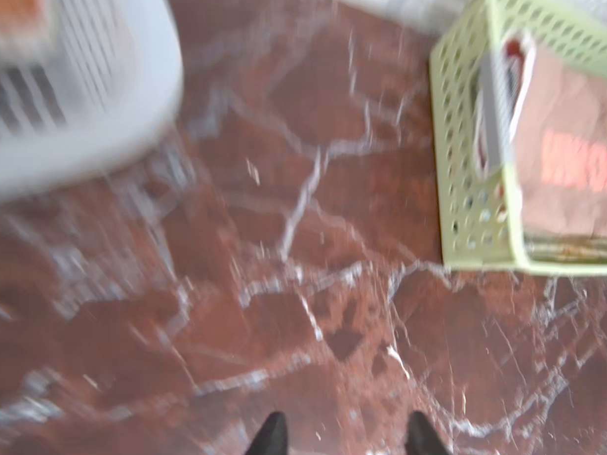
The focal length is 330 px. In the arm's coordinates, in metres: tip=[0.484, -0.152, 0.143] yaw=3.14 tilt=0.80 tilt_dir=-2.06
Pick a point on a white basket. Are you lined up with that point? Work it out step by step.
White basket: at (41, 102)
Where the gripper would land if lowered vertically: (252, 374)
Offset right in the image ≈ -0.119 m
Offset up in the image ≈ 0.136 m
Image right, in the arm's axes = (cos(yaw), sin(yaw)) = (cos(3.14), sin(3.14)) = (-1.000, 0.002)
Image up, in the arm's axes = (-sin(yaw), cos(yaw)) = (-0.002, -1.000)
Move = offset right · image right + offset up · image up = -0.119 · (-1.000, 0.002) + 0.136 · (-0.002, -1.000) = (0.119, -0.136) m
Goal = tip + move = (0.484, -0.152) + (0.119, -0.136) = (0.603, -0.288) m
Length of the move = √(0.119² + (-0.136)²) = 0.181 m
Lined up (within 0.02 m)? 0.181 ≥ 0.02, so no
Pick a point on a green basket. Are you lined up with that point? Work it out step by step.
Green basket: at (482, 242)
Where the gripper would land if lowered vertically: (252, 374)
Offset right in the image ≈ 0.150 m
Offset up in the image ≈ 0.082 m
Image right, in the arm's axes = (cos(yaw), sin(yaw)) = (cos(3.14), sin(3.14)) = (-1.000, 0.002)
Image up, in the arm's axes = (-sin(yaw), cos(yaw)) = (-0.002, -1.000)
Move = offset right · image right + offset up · image up = 0.150 · (-1.000, 0.002) + 0.082 · (-0.002, -1.000) = (-0.150, -0.082) m
Goal = tip + move = (0.484, -0.152) + (-0.150, -0.082) = (0.334, -0.234) m
Length of the move = √((-0.150)² + (-0.082)²) = 0.171 m
Lined up (within 0.02 m)? 0.171 ≥ 0.02, so no
